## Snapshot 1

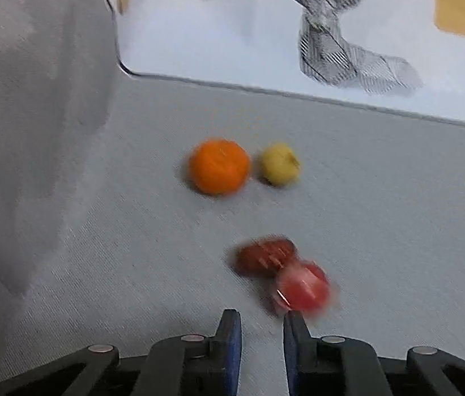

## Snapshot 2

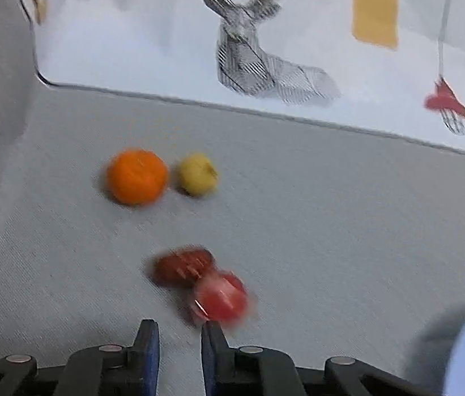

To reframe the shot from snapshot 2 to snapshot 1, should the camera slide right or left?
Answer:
left
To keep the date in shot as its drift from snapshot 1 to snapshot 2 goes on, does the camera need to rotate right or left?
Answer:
left
